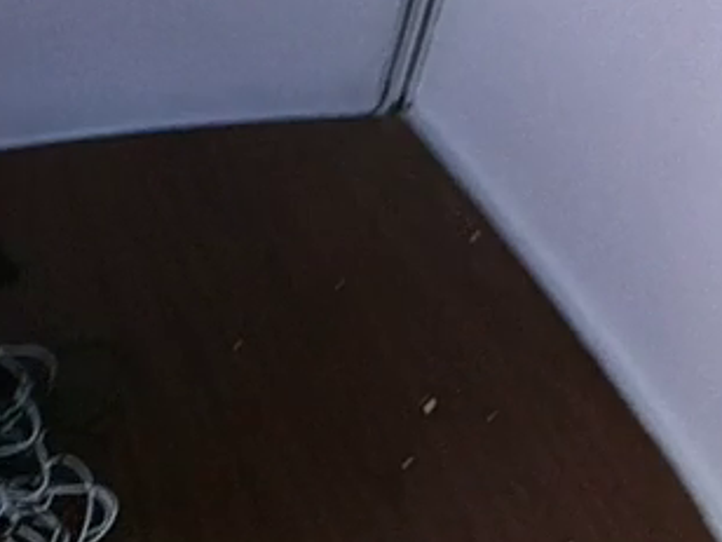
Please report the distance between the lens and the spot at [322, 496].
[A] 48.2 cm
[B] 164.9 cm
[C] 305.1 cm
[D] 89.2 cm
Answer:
A
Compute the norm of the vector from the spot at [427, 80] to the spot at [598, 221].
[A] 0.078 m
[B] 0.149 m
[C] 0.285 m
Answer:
C
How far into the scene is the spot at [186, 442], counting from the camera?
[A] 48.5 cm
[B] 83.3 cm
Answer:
A
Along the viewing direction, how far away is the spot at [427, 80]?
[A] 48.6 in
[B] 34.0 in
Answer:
B
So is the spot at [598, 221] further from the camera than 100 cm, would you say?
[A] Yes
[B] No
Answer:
B
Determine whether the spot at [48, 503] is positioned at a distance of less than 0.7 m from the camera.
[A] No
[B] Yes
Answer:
B
